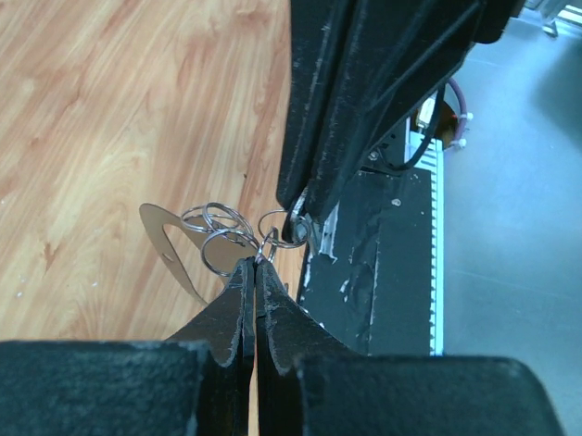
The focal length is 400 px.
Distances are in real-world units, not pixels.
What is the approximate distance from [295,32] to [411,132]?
382 millimetres

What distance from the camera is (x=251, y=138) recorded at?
40.4 centimetres

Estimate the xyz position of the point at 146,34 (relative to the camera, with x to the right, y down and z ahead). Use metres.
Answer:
(-0.159, -0.202, 0.429)

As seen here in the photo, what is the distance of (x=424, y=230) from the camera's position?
40.0cm

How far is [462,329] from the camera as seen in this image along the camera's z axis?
0.366 metres

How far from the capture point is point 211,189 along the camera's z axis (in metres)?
0.366

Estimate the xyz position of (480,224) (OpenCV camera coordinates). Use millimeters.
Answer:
(193, 7, 425)

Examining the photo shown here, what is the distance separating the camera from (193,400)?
31 mm

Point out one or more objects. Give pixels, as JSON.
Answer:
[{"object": "flat silver key", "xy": [168, 249]}, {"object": "keyring", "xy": [222, 223]}]

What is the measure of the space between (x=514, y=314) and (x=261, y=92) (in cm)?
33.3

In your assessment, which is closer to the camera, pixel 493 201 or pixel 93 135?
pixel 93 135

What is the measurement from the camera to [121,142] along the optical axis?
0.363m

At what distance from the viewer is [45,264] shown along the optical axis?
0.977ft

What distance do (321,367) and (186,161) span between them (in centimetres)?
35.9

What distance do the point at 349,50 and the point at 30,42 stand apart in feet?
1.386

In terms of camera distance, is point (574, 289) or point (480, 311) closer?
point (480, 311)

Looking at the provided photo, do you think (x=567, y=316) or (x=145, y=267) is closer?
(x=145, y=267)

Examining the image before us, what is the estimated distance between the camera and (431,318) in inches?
14.19
